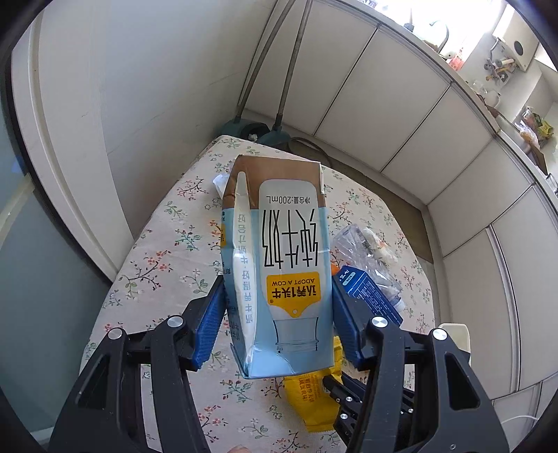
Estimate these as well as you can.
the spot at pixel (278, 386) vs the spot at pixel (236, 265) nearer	The spot at pixel (236, 265)
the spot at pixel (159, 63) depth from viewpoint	10 in
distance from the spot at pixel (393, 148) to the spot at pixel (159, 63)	39 in
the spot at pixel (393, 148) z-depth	35 in
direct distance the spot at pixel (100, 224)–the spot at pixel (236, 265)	8 in
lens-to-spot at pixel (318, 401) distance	7 in
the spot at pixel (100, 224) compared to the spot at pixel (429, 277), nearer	The spot at pixel (100, 224)
